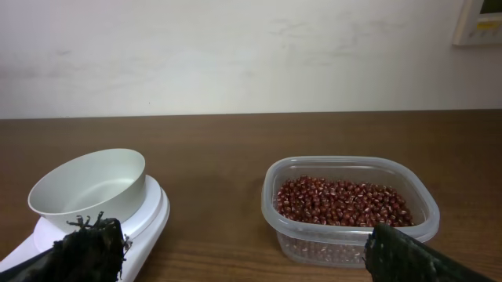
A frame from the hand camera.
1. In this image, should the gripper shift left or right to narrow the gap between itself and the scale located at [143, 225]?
left
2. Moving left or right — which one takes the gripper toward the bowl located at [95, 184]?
left
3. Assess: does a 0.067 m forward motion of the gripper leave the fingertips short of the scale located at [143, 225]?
yes
